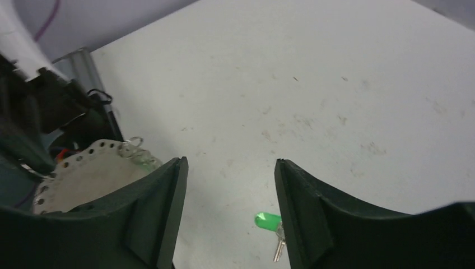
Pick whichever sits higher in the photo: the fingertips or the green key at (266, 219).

The fingertips are higher in the photo.

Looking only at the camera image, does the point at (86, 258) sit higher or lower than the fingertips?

In the camera image, the point at (86, 258) appears lower than the fingertips.

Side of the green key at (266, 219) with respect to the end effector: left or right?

I'd say right.

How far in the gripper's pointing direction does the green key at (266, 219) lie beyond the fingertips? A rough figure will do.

Roughly 5 cm ahead of the tips.

